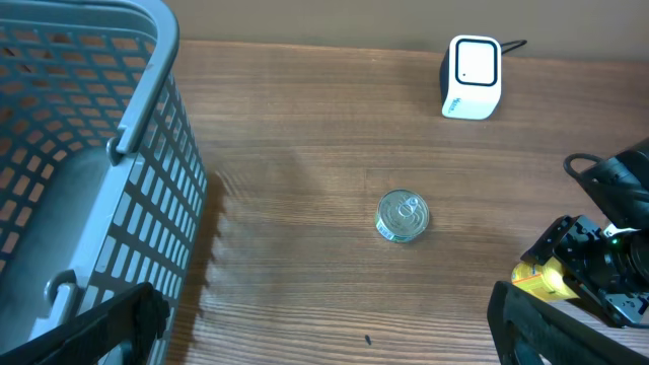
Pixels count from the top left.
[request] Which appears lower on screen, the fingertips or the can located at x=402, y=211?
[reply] The fingertips are lower in the photo.
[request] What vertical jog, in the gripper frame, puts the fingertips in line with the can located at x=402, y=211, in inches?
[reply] In the gripper's own frame, the vertical correction needed to align with the can located at x=402, y=211 is 6.9 in down.
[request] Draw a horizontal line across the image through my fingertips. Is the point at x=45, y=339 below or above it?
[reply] In the image, the point at x=45, y=339 is below the fingertips.
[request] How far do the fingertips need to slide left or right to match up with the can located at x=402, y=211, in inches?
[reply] I'd say 4.4 in to the right.
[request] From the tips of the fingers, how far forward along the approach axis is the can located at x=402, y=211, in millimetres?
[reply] It's 343 mm.
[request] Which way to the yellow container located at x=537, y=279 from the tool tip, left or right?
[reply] Easy: right.
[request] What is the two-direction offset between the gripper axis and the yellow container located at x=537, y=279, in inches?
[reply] The gripper should go 9.8 in to the right and 7.7 in down.
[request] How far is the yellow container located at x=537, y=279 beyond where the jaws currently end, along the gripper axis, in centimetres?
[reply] Approximately 22.2 cm.
